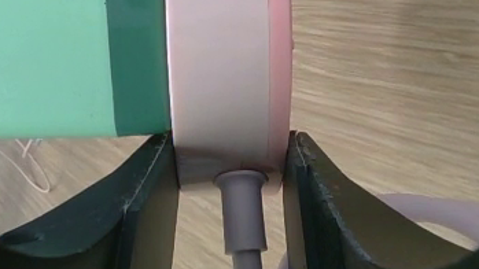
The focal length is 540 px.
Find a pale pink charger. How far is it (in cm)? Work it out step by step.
Pixel: (229, 4)
Endpoints: (168, 25), (290, 21)
Size in the image = sqrt((290 - 168)**2 + (25 - 21)**2) = 122 px
Physical size ~ 2.7 cm
Distance from the camera = focal length * physical size / size in the image = 540 * 2.7 / 122 = 12.0 cm
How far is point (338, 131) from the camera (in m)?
0.304
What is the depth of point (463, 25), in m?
0.254
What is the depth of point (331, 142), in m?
0.306
